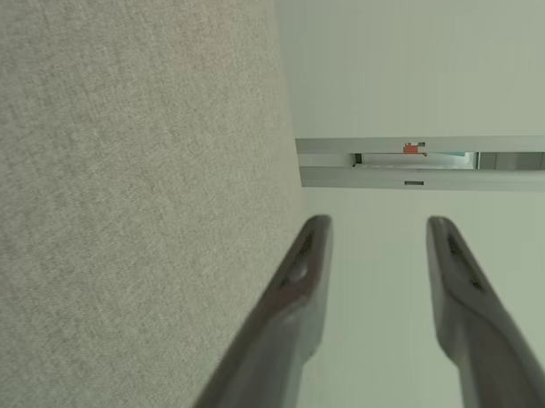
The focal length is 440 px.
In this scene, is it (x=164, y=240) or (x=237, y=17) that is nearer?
(x=164, y=240)

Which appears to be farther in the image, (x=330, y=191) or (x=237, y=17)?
(x=330, y=191)

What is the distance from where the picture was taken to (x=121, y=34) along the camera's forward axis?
7.74 inches

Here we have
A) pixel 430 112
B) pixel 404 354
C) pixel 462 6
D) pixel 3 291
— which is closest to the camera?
pixel 3 291

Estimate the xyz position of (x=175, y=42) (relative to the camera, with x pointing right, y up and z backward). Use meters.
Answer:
(-0.047, 0.082, -0.231)

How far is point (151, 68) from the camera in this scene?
0.215 meters

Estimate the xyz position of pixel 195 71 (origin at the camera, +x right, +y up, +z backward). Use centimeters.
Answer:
(-4.1, 7.2, -24.8)

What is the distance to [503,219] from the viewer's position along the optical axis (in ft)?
2.370

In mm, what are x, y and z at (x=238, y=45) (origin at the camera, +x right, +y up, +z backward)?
(-21, 106, -298)

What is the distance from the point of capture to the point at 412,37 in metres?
0.631

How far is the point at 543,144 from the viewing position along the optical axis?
25.46 inches

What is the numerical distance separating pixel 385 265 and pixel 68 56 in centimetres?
75.3

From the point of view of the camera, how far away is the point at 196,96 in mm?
250

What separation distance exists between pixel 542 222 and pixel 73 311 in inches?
30.06

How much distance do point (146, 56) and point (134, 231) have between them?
80mm

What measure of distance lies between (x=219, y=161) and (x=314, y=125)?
0.497 m

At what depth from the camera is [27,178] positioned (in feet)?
0.529

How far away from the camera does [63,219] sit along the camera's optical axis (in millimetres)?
174

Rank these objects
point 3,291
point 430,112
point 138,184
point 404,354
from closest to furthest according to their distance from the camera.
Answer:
point 3,291 < point 138,184 < point 430,112 < point 404,354

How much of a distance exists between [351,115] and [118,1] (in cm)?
56.6

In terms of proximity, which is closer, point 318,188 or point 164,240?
point 164,240

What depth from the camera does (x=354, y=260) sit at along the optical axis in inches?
33.81

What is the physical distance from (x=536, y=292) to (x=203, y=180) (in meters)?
0.782
